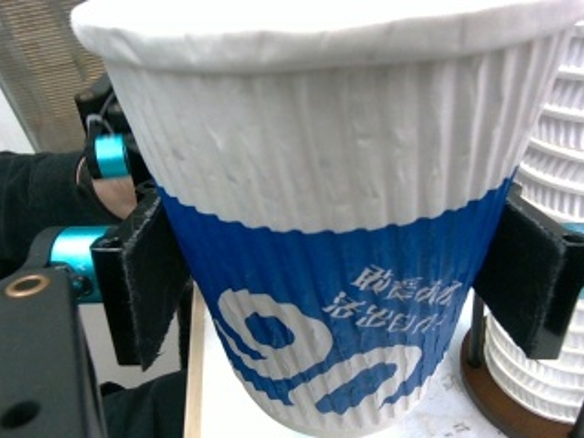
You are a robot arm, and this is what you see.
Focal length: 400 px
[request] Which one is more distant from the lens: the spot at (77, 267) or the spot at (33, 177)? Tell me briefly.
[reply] My answer is the spot at (33, 177).
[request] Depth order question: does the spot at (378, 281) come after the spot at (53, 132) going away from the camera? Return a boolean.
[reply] false
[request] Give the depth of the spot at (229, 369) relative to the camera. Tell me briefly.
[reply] About 0.304 meters from the camera.
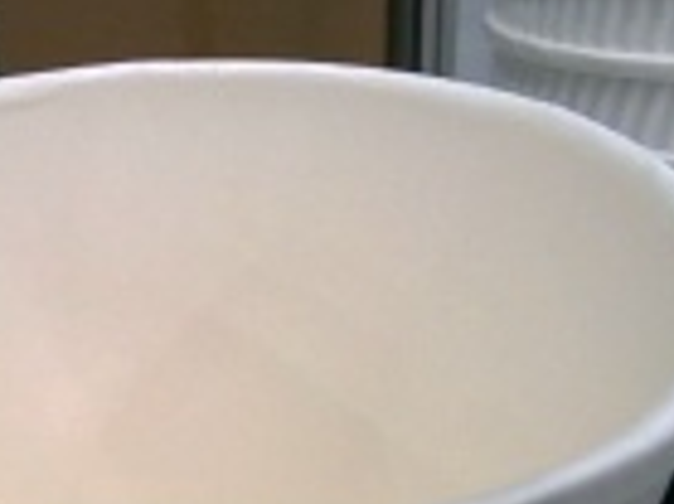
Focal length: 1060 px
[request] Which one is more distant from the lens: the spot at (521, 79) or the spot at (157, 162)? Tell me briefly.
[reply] My answer is the spot at (521, 79).
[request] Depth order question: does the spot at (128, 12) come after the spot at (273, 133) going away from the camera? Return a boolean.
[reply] true
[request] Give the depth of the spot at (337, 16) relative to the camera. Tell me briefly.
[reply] About 2.050 meters from the camera.
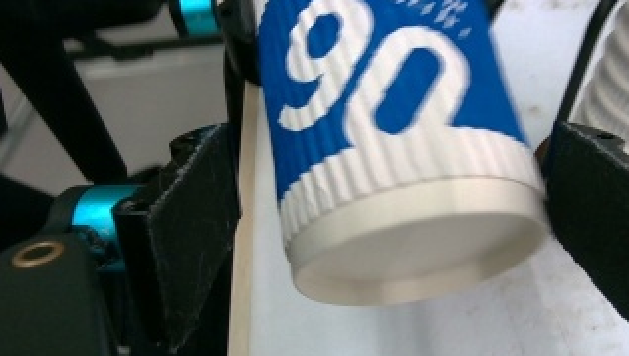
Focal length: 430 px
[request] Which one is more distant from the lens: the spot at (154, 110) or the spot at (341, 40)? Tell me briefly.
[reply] My answer is the spot at (154, 110).
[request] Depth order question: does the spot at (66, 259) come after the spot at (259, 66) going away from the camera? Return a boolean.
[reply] false
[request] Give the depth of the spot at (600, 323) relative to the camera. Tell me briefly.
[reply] About 0.210 meters from the camera.
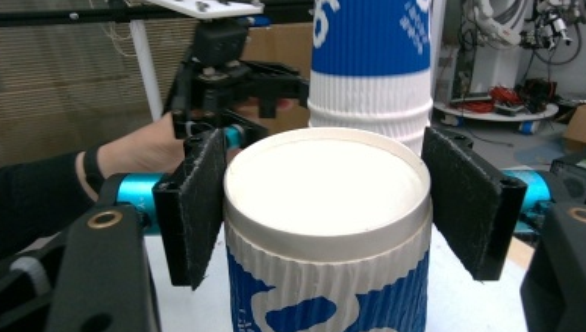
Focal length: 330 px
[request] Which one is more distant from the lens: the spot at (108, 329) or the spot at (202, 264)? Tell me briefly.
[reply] My answer is the spot at (202, 264).
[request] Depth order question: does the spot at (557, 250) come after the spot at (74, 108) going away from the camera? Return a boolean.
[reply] false
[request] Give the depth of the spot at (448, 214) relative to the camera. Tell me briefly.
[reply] About 0.088 meters from the camera.
